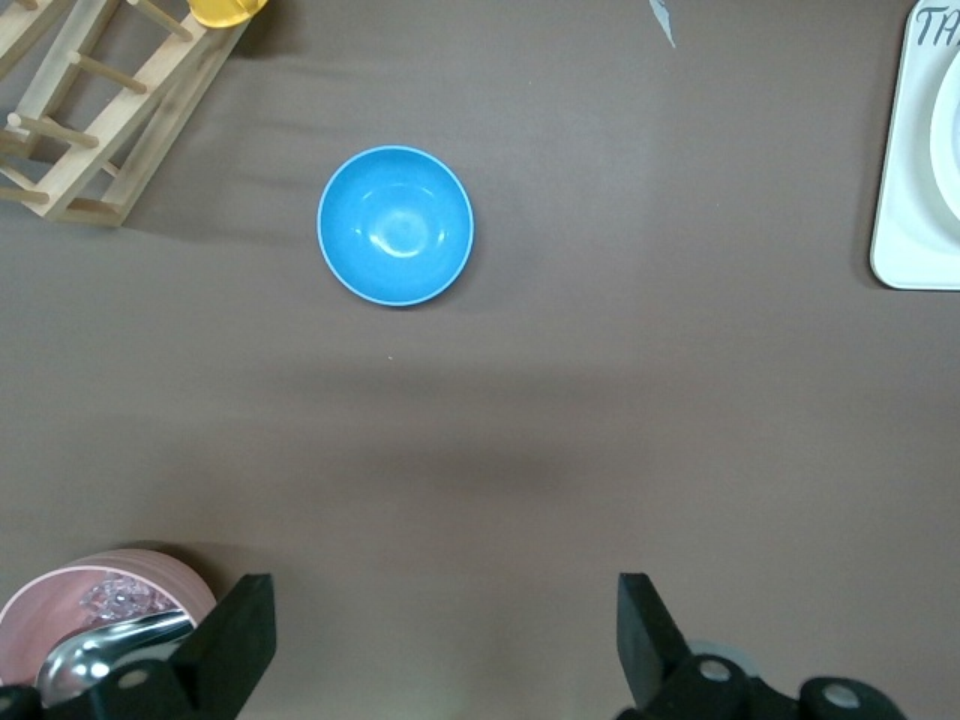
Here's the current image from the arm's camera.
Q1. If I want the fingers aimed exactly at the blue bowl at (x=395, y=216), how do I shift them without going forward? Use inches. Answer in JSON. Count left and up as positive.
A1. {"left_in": 2.9, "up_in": 6.6}

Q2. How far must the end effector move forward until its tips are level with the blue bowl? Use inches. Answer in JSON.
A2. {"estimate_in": 15.3}

